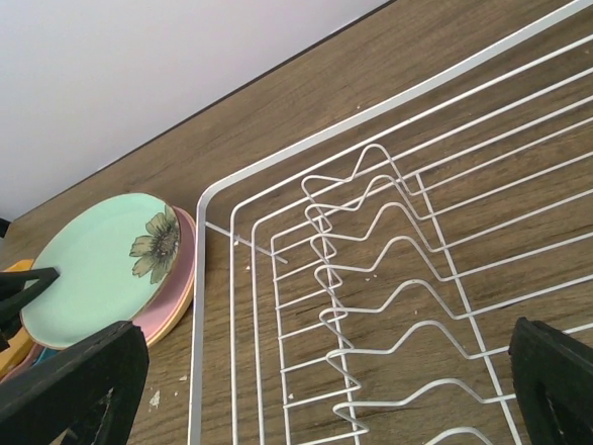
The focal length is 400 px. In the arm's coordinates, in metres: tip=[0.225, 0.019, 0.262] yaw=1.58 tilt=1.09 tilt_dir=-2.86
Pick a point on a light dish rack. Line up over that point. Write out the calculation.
Light dish rack: pixel (333, 196)
Going straight down, the gripper lands at: (488, 423)
Gap right in the image ≈ -0.119 m
Gap up in the image ≈ 0.229 m
Image right, in the arm's axes = (cos(yaw), sin(yaw)) = (cos(1.58), sin(1.58)) = (-0.009, 1.000)
Image up, in the arm's axes = (-sin(yaw), cos(yaw)) = (-1.000, -0.009)
Move = gap right × image right + gap up × image up = -0.119 × (-0.009, 1.000) + 0.229 × (-1.000, -0.009) = (-0.228, -0.121) m
New position = tip + move = (0.225, 0.019) + (-0.228, -0.121) = (-0.003, -0.102) m
Distance to move = √((-0.228)² + (-0.121)²) = 0.258 m
Lined up already (within 0.02 m)? 0.258 ≥ 0.02, so no
